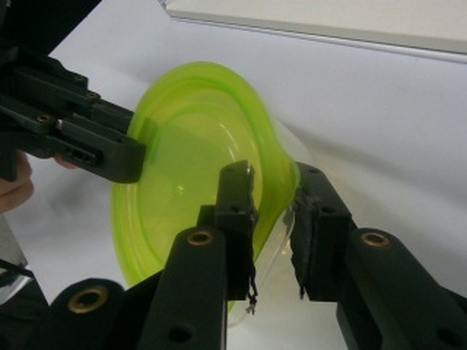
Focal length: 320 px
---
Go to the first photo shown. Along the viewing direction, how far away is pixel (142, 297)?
around 62 millimeters
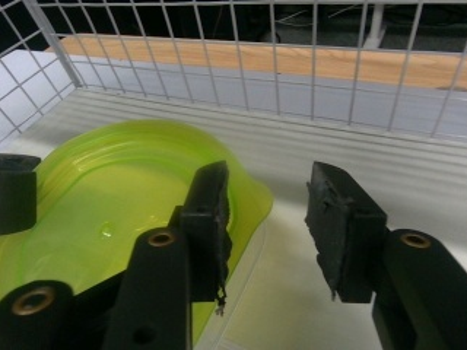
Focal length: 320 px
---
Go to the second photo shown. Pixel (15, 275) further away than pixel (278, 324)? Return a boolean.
false
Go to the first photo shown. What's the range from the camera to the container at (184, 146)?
around 144 millimeters
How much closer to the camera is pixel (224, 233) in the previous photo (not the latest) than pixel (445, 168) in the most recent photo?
104 millimeters
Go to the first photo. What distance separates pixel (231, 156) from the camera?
around 122 millimeters
